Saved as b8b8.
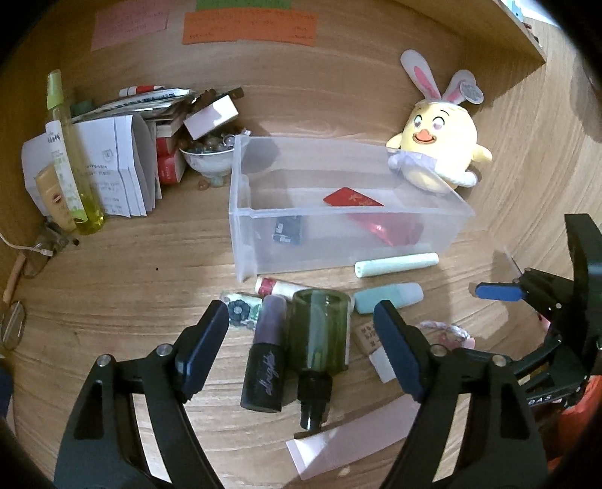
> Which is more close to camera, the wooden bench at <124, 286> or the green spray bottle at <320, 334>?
the green spray bottle
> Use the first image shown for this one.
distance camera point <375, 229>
about 19.5 centimetres
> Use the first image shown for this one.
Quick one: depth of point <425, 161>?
about 30.8 centimetres
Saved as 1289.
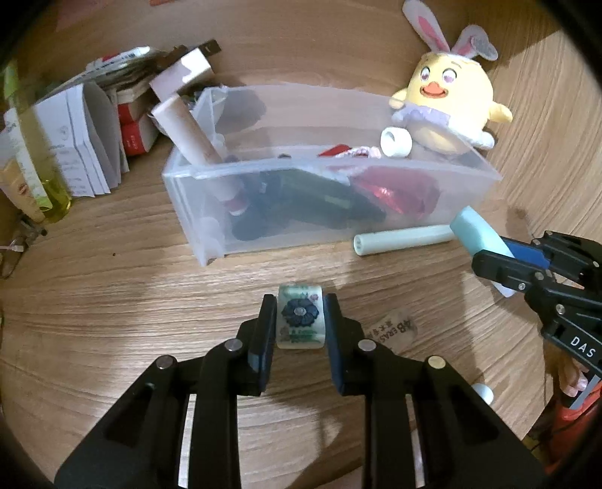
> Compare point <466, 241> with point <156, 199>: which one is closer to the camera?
point <466, 241>
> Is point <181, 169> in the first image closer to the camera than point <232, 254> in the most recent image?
no
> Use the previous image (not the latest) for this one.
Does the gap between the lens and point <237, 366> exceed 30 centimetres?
no
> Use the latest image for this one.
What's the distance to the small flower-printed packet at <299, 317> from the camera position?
about 12.3 centimetres
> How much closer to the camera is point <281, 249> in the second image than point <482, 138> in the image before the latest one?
14.2 centimetres
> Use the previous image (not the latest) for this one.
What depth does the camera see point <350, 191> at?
about 31.9 centimetres
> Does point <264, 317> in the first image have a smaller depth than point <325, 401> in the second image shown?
no
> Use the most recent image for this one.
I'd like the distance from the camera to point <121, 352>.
about 10.3 centimetres
